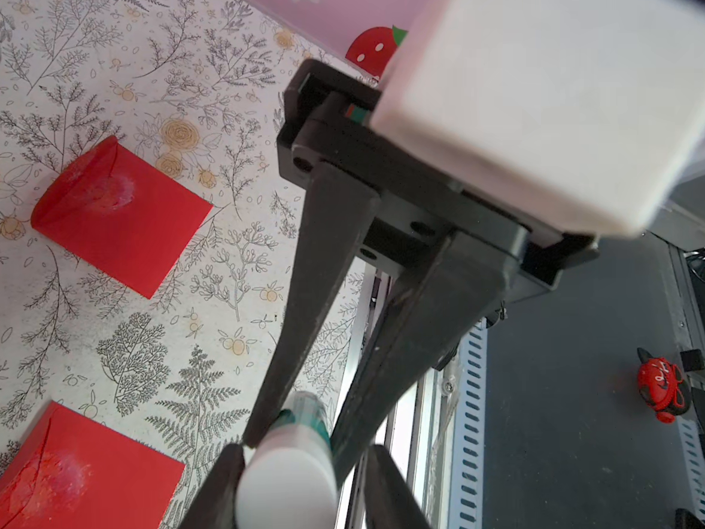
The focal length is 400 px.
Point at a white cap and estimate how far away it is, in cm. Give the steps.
Pixel: (284, 504)
Opposite edges: (236, 496), (337, 496)
Apparent size = 337 − 236 = 101 px
Physical size ≈ 2.0 cm
Depth = focal length × physical size / apparent size = 400 × 2.0 / 101 = 7.9 cm
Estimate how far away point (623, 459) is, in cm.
47.4
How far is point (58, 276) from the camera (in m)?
0.328
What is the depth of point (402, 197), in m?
0.117
